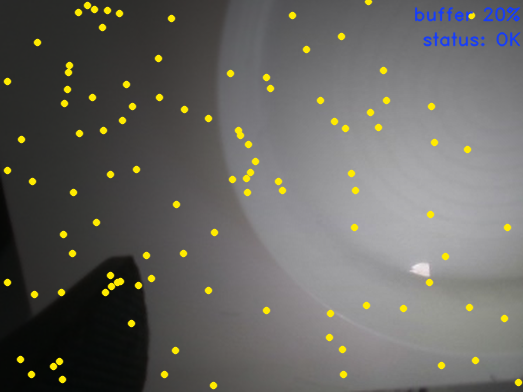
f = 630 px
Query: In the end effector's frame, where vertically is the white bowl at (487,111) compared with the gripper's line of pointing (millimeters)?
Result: 5 mm up
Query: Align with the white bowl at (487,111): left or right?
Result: Right
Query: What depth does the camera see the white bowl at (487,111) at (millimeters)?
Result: 213 mm
